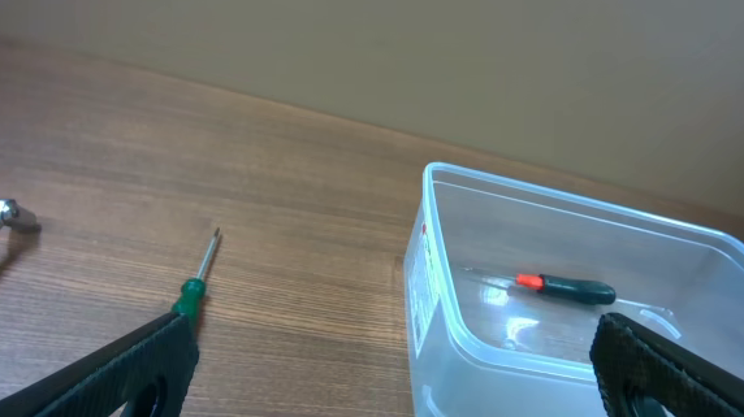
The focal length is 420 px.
If you kept only the pixel columns with index below width / 2, would the screwdriver at 193,291 still be visible?
a. no b. yes

b.

If the gripper sweeps from the far left of the camera view to the far right, does it pass the screwdriver at 193,291 before or after passing its current position?
a. after b. before

b.

